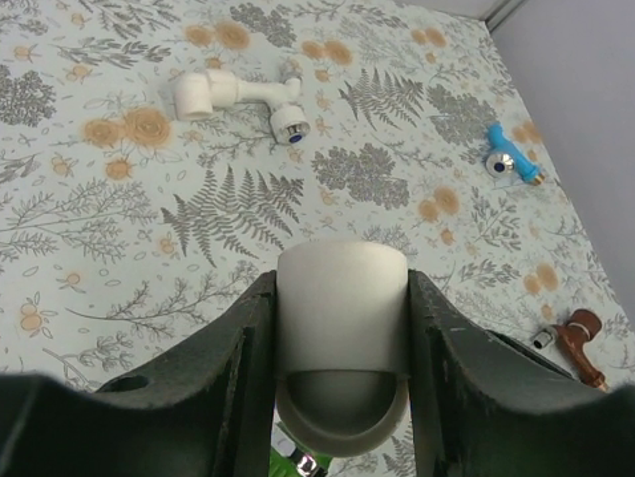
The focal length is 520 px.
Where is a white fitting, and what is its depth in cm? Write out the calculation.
Location: (342, 298)
Endpoints: (342, 242), (342, 457)
Size in pixels = 457 − 242 = 215 px
True size ≈ 5.2 cm
Depth = focal length × true size ÷ size in pixels = 520 × 5.2 ÷ 215 = 12.6 cm
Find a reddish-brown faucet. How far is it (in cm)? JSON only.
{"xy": [579, 344], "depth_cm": 64.5}
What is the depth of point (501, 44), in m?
0.955
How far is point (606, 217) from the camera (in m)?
0.836
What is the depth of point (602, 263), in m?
0.835
